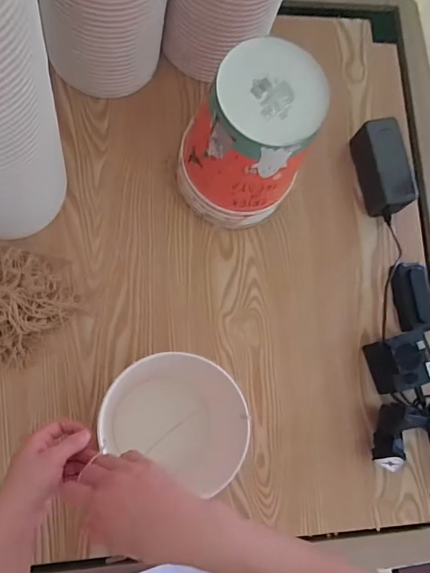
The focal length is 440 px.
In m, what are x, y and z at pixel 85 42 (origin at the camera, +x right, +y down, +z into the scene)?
(-0.173, -0.314, 0.636)

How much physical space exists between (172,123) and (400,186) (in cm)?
34.5

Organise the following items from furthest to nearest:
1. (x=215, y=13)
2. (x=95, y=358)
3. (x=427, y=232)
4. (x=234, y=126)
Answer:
1. (x=427, y=232)
2. (x=215, y=13)
3. (x=95, y=358)
4. (x=234, y=126)

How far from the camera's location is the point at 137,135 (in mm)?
687

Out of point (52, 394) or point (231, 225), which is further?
point (231, 225)

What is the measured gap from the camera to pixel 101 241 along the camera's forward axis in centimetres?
63.3

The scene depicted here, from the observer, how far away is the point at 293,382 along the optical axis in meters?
0.640

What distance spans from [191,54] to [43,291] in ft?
1.350

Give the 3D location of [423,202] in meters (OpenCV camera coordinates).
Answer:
(0.323, -0.122, 0.774)

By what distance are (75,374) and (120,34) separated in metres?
0.448

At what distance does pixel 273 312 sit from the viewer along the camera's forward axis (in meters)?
0.661

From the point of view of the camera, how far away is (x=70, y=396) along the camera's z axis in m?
0.561

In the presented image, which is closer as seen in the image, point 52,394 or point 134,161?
point 52,394

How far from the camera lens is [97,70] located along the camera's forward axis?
0.666 m

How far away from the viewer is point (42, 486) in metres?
0.371

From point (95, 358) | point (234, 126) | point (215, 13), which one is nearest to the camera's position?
point (234, 126)

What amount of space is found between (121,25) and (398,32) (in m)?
0.479

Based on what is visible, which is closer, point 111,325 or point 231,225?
point 111,325

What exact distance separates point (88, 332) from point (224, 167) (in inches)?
10.77

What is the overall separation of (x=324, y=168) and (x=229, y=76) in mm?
267

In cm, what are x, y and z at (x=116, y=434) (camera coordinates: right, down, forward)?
(-13.1, 19.9, 55.8)

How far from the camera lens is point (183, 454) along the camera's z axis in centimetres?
57.1

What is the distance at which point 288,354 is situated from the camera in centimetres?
64.8
